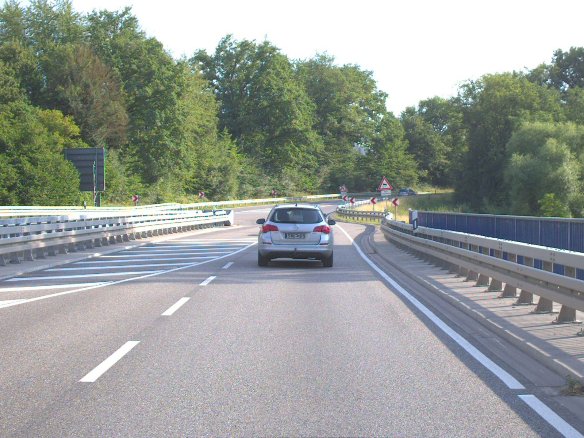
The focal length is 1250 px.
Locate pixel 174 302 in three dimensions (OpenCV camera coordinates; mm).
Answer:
(-1760, 1245, 18797)

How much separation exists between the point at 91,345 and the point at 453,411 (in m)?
5.27

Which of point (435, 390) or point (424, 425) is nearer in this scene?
point (424, 425)

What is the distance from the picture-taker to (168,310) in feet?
57.0

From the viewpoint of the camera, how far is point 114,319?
16.0 metres

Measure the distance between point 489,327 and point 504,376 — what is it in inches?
177

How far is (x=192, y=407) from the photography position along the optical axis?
929 cm

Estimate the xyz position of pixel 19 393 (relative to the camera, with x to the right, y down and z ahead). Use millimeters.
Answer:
(-2131, 1357, 9834)

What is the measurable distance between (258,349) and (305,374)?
2026 mm

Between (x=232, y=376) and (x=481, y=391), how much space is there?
7.16ft

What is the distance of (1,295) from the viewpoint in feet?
64.4

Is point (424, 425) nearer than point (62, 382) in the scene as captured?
Yes

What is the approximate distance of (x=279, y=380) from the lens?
34.8 feet

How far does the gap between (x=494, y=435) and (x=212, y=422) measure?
1.91 meters

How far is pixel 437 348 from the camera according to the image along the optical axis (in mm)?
13106

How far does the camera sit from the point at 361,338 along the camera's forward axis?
1400 centimetres

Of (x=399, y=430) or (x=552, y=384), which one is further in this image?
(x=552, y=384)

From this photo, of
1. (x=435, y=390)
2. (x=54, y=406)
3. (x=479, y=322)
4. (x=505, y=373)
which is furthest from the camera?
(x=479, y=322)

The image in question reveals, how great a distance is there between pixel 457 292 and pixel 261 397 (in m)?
11.0

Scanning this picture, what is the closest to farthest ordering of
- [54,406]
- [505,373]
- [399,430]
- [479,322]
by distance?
1. [399,430]
2. [54,406]
3. [505,373]
4. [479,322]

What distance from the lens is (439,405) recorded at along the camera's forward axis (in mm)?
9407

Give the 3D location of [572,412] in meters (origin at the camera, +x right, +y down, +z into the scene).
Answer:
(2.04, 1.40, 9.10)

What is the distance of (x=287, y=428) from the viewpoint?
8450mm
